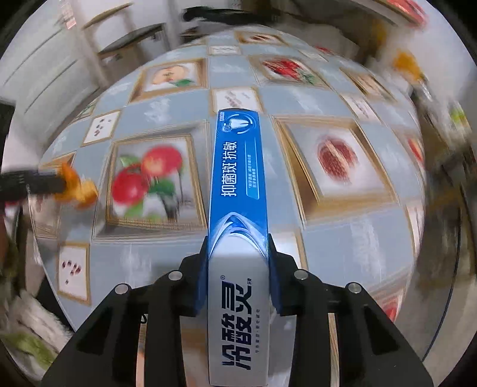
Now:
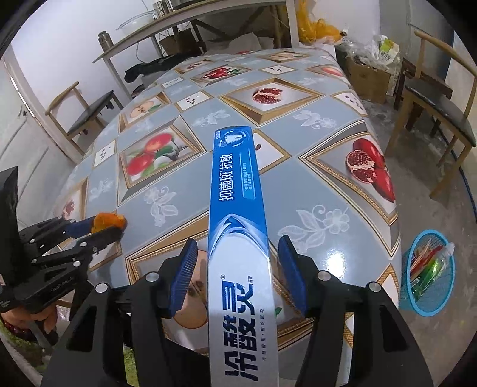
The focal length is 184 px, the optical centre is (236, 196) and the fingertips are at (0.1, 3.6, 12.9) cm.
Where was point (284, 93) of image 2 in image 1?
[359, 163]
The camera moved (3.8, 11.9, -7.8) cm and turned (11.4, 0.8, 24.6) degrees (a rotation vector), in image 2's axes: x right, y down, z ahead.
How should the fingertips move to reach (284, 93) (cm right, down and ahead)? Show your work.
Match in image 1: (359, 163)
Lens distortion: too large to triangulate
Depth by eye ≈ 26.7 cm
Right of the camera ≈ 8.2 cm
Down from the camera ≈ -17.5 cm
From the fingertips = (right, down, depth) - fingertips = (8.2, -17.5, 26.7) - (0.1, 3.6, 12.9) = (8.1, -21.1, 13.8) cm
Between the fingers? no
